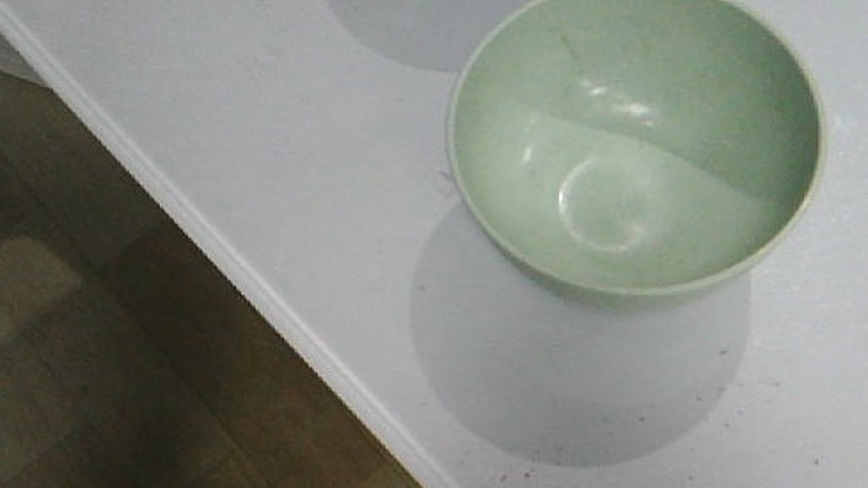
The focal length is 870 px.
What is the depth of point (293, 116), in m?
0.387
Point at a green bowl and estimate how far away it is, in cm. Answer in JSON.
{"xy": [634, 132], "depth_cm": 36.0}
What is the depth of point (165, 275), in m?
1.273
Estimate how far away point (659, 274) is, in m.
0.336
